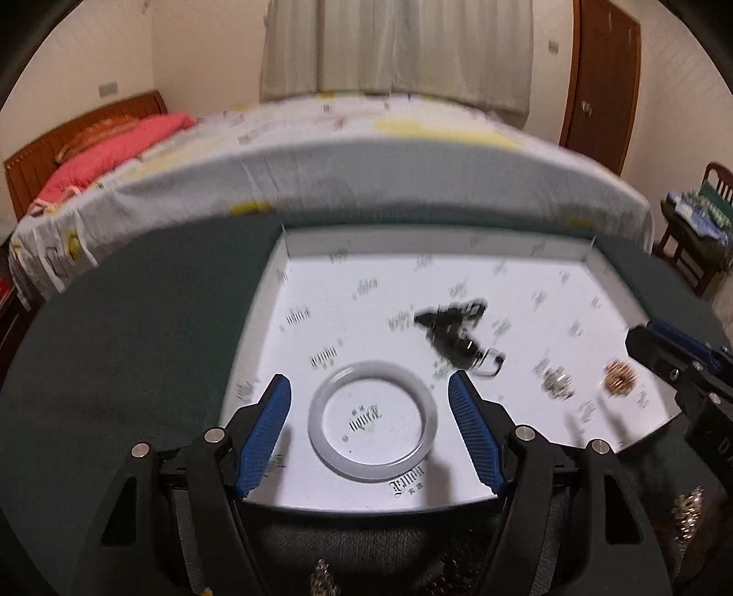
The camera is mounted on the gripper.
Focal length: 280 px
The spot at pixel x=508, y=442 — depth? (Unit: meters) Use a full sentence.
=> The estimated depth of the spot at pixel x=508, y=442 from the camera is 0.071 m.
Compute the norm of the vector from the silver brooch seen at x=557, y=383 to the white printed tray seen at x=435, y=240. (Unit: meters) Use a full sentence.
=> The real-world distance between the silver brooch seen at x=557, y=383 and the white printed tray seen at x=435, y=240 is approximately 0.158 m.
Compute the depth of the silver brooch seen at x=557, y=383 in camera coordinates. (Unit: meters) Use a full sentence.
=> From the lens, the silver brooch seen at x=557, y=383 is about 0.155 m away.
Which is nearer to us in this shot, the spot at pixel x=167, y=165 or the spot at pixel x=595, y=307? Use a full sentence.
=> When the spot at pixel x=167, y=165 and the spot at pixel x=595, y=307 are compared by distance to the camera, the closer is the spot at pixel x=595, y=307.
